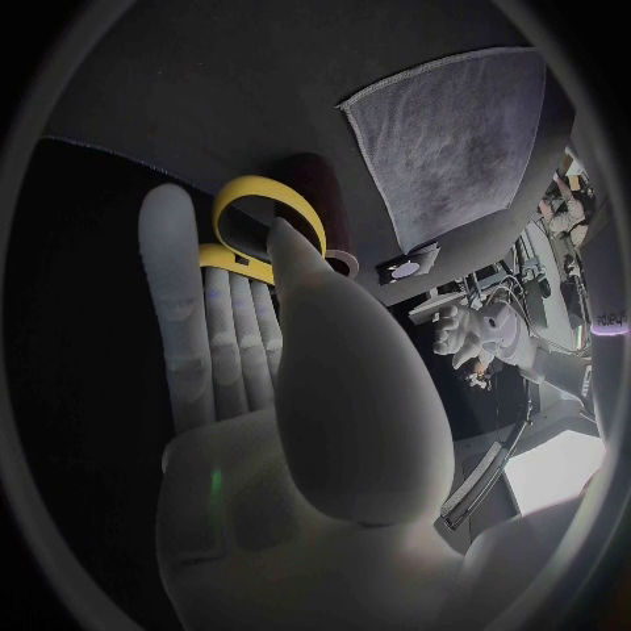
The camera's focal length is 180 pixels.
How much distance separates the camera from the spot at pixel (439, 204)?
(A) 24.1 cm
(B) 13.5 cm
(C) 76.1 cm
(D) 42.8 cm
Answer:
(A)
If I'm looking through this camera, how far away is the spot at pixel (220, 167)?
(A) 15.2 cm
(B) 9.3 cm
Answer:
(A)
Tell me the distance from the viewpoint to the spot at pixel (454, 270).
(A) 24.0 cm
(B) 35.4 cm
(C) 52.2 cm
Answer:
(C)
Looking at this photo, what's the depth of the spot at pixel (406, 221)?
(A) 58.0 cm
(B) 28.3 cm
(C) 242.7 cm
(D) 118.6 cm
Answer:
(B)
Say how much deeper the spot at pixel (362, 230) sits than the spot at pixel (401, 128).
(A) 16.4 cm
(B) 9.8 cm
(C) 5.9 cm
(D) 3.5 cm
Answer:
(A)
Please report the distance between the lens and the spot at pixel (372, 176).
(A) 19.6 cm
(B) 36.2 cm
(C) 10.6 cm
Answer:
(A)
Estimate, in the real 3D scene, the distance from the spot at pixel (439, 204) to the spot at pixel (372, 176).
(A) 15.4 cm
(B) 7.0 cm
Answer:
(A)
